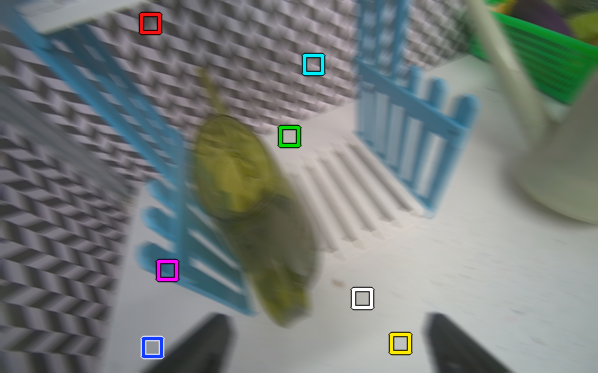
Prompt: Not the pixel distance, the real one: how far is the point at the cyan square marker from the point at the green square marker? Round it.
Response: 16 cm

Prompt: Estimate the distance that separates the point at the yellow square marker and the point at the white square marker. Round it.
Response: 6 cm

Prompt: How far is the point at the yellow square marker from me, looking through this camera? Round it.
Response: 23 cm

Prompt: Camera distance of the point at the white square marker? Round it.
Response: 27 cm

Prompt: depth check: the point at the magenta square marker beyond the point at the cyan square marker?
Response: no

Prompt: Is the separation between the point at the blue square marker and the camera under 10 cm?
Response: no

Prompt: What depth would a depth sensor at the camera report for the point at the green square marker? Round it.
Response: 47 cm

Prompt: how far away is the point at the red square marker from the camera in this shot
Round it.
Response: 34 cm

